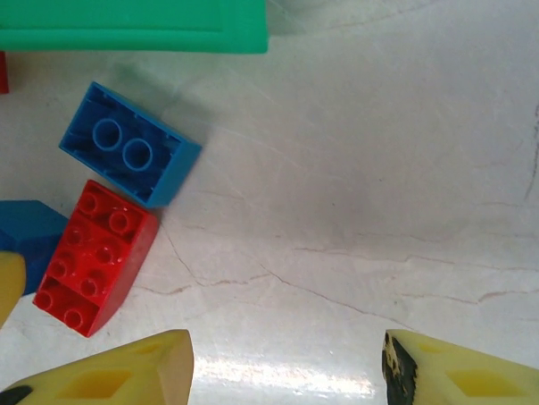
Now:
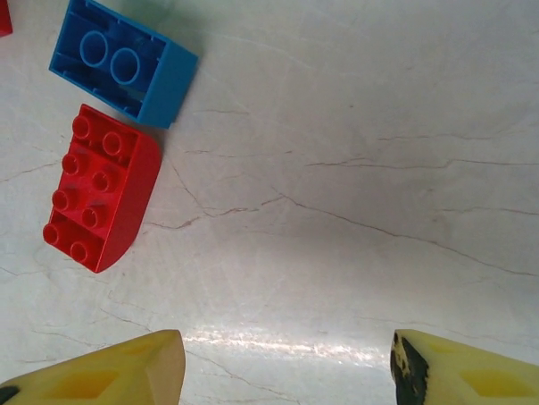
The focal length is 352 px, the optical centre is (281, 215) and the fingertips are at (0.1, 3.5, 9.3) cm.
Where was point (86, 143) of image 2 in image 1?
[91, 217]
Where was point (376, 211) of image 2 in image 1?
[349, 292]
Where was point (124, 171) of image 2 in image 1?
[126, 244]
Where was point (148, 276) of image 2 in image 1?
[134, 336]
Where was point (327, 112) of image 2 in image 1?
[313, 206]
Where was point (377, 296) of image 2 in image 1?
[346, 362]
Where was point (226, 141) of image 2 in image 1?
[221, 221]
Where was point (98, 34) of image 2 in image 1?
[112, 122]
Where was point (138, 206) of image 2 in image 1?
[132, 273]
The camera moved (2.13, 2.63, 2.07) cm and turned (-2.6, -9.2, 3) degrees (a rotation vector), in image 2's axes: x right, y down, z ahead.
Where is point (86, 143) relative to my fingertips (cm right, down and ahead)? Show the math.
Same point in image 1: (91, 217)
Lens distortion: small
Corrected for the turn = (91, 217) rotated by (2.6, 9.2, -3) degrees = (159, 209)
Disparity in x = 159 − 86 = 73 px
Pixels from centre = 159 − 281 = -122 px
Depth = (focal length × move right − pixels from centre × move ahead) / disparity = (352 × 2.13 − (-122) × 2.07) / 73 = (749.76 − (-252.54)) / 73 = 1002.3 / 73 = 13.7 cm
Right of the camera = (x − centre x) × depth / focal length = (86 − 281) × 13.7 / 352 = -7.6 cm
Down from the camera = (y − centre y) × depth / focal length = (143 − 215) × 13.7 / 352 = -2.8 cm
From the fingertips = (right, down, depth) − fingertips = (-7.6, -2.8, 13.7) − (0.1, 3.5, 9.3) = (-7.7, -6.3, 4.4) cm
Would closing now pinch that exact spot? no
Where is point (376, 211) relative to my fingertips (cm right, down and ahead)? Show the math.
Same point in image 1: (349, 292)
Lens distortion: small
Corrected for the turn = (349, 292) rotated by (2.6, 9.2, -3) degrees = (413, 273)
Disparity in y = 273 − 211 = 62 px
Pixels from centre = 273 − 215 = 58 px
Depth = (focal length × move down − pixels from centre × move ahead) / disparity = (352 × 2.63 − 58 × 2.07) / 62 = (925.76 − 120.06) / 62 = 805.7 / 62 = 13.0 cm
Right of the camera = (x − centre x) × depth / focal length = (376 − 281) × 13.0 / 352 = 3.5 cm
Down from the camera = (y − centre y) × depth / focal length = (211 − 215) × 13.0 / 352 = -0.1 cm
From the fingertips = (right, down, depth) − fingertips = (3.5, -0.1, 13.0) − (0.1, 3.5, 9.3) = (3.4, -3.6, 3.7) cm
Would closing now pinch that exact spot? no
